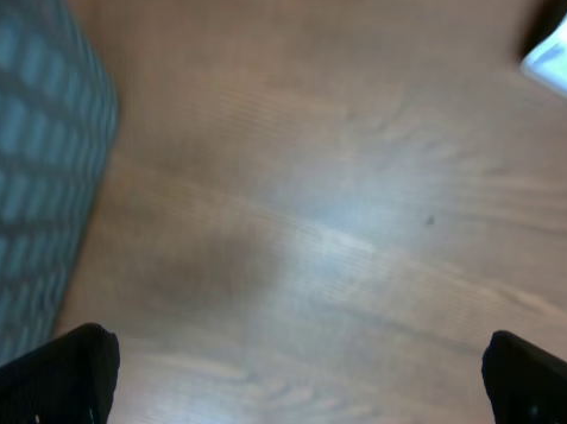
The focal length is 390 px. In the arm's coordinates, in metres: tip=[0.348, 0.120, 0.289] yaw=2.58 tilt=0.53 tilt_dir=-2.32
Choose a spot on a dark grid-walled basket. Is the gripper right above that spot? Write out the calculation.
Dark grid-walled basket: pixel (17, 93)
Where the gripper would land: (262, 261)
Gap right in the image ≈ -0.131 m
Gap up in the image ≈ 0.097 m
Image right, in the arm's axes = (cos(yaw), sin(yaw)) = (cos(2.58), sin(2.58)) = (-0.846, 0.533)
Image up, in the arm's axes = (-sin(yaw), cos(yaw)) = (-0.533, -0.846)
Move = gap right * image right + gap up * image up = -0.131 * (-0.846, 0.533) + 0.097 * (-0.533, -0.846) = (0.059, -0.152) m
Goal = tip + move = (0.348, 0.120) + (0.059, -0.152) = (0.407, -0.032) m
Length of the move = sqrt(0.059^2 + (-0.152)^2) = 0.163 m
Lined up (within 0.02 m)? 0.163 >= 0.02, so no
